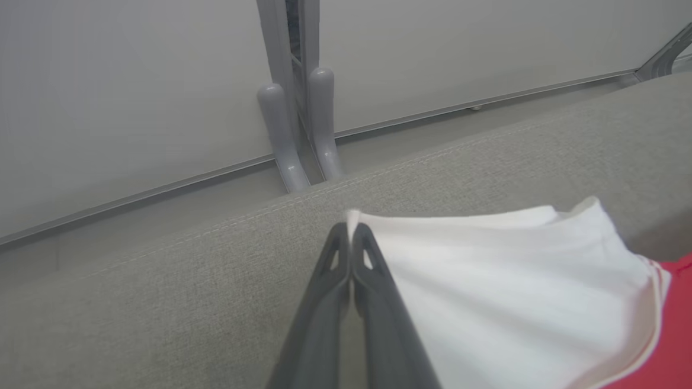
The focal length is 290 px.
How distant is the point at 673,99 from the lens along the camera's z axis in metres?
0.332

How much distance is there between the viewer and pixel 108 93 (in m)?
0.328

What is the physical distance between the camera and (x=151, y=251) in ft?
0.592

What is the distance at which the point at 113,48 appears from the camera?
292 millimetres

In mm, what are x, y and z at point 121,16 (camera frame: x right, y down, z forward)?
(-207, -165, 272)

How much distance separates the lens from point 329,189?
214 mm

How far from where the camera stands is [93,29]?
270 millimetres

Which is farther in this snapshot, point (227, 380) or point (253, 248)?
point (253, 248)

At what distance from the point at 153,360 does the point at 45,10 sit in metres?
0.302

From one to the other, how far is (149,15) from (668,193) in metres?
0.512

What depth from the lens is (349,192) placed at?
212 millimetres

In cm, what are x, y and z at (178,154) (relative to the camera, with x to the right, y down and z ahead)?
(-25.6, -6.0, 45.0)

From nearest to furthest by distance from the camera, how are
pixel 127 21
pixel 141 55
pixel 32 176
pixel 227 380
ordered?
1. pixel 227 380
2. pixel 127 21
3. pixel 141 55
4. pixel 32 176

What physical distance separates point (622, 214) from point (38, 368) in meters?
0.399

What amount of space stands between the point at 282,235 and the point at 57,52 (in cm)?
29.2

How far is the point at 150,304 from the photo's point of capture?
160mm

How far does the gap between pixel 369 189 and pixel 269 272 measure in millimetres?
91

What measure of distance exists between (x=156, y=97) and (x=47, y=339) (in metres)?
0.299

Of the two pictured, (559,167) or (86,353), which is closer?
(86,353)

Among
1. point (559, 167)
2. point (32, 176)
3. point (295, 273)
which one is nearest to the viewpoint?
point (295, 273)

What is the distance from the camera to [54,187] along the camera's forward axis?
401mm

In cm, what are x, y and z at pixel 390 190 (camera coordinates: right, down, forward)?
(3.3, -0.3, 21.5)

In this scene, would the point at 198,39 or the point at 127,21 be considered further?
the point at 198,39
